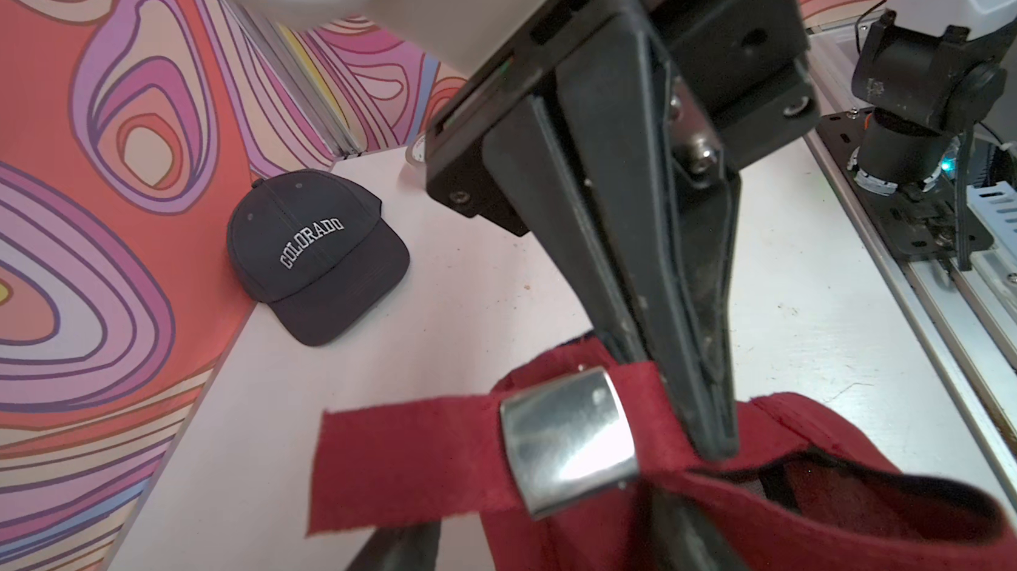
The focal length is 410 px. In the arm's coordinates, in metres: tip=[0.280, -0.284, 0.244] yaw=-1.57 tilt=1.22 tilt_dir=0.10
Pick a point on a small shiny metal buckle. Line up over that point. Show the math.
Small shiny metal buckle: at (562, 422)
Spot straight below the gripper: (542, 493)
Error right in the image ≈ 0.012 m
Error up in the image ≈ 0.000 m
Image right, in the arm's axes = (cos(yaw), sin(yaw)) = (cos(-1.57), sin(-1.57)) = (0.001, -1.000)
Image up, in the arm's axes = (-sin(yaw), cos(yaw)) = (1.000, 0.001)
Move = error right × image right + error up × image up = 0.012 × (0.001, -1.000) + 0.000 × (1.000, 0.001) = (0.000, -0.012) m
New position = tip + move = (0.280, -0.284) + (0.000, -0.012) = (0.280, -0.296) m
Length of the move = √(0.000² + (-0.012)²) = 0.012 m
Lined up before the move (within 0.02 m)? 0.012 < 0.02, so yes
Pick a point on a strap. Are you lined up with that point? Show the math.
Strap: at (408, 462)
Spot straight below the gripper: (542, 493)
Error right in the image ≈ -0.010 m
Error up in the image ≈ -0.007 m (as if seen from straight overhead; perspective puts the point's pixel above the landing spot)
Image right, in the arm's axes = (cos(yaw), sin(yaw)) = (cos(-1.57), sin(-1.57)) = (0.001, -1.000)
Image up, in the arm's axes = (-sin(yaw), cos(yaw)) = (1.000, 0.001)
Move = error right × image right + error up × image up = -0.010 × (0.001, -1.000) + (-0.007) × (1.000, 0.001) = (-0.007, 0.010) m
New position = tip + move = (0.280, -0.284) + (-0.007, 0.010) = (0.273, -0.274) m
Length of the move = √((-0.007)² + 0.010²) = 0.012 m
Lined up (within 0.02 m)? 0.012 < 0.02, so yes
